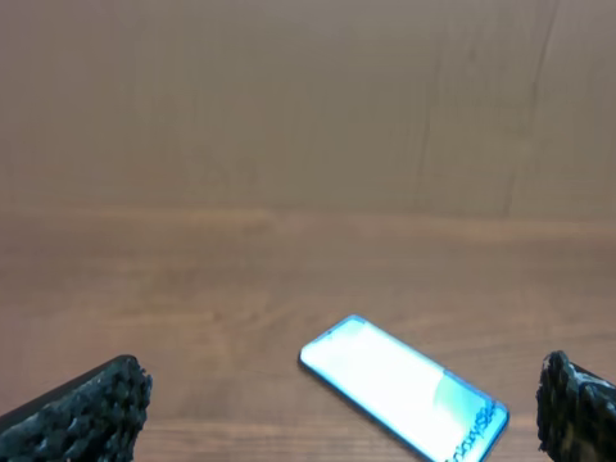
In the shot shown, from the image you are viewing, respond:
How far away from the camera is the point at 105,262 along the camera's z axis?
49.7 centimetres

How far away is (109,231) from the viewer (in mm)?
566

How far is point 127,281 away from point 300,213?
25.7 centimetres

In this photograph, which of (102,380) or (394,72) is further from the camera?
(394,72)

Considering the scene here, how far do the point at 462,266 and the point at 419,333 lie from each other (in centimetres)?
14.6

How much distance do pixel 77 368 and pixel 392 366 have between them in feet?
0.83

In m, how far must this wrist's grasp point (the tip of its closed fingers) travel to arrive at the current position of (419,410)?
0.23

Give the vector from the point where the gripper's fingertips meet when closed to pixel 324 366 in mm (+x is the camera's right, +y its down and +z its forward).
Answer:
(5, 76, 243)

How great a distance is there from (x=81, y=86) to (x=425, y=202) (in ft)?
1.65

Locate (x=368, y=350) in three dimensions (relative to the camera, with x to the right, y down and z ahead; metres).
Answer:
(0.053, 0.103, 0.353)

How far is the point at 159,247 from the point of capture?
52.9 centimetres

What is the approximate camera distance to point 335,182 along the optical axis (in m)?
0.62

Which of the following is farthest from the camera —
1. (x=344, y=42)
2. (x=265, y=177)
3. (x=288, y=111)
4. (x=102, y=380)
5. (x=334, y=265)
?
(x=265, y=177)

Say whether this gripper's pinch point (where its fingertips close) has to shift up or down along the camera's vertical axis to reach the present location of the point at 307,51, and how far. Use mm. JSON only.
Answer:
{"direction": "up", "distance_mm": 268}

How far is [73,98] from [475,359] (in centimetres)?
58.8

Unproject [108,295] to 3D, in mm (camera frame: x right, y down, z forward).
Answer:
(-199, 65, 438)

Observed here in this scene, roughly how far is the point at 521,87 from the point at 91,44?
57.2cm

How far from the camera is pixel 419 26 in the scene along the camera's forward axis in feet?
1.73

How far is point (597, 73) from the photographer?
1.776 ft

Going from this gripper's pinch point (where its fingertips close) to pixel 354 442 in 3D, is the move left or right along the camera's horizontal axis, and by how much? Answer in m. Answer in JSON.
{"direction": "right", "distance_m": 0.024}

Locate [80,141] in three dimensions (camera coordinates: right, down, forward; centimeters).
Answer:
(-31.3, -12.3, 60.8)

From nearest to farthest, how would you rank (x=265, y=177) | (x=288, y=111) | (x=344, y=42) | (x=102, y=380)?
1. (x=102, y=380)
2. (x=344, y=42)
3. (x=288, y=111)
4. (x=265, y=177)

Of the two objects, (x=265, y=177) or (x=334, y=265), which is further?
(x=265, y=177)

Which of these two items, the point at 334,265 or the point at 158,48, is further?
the point at 158,48

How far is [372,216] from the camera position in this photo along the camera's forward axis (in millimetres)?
622

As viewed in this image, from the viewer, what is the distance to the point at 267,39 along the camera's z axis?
0.54 m

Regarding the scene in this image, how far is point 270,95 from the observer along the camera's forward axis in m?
0.57
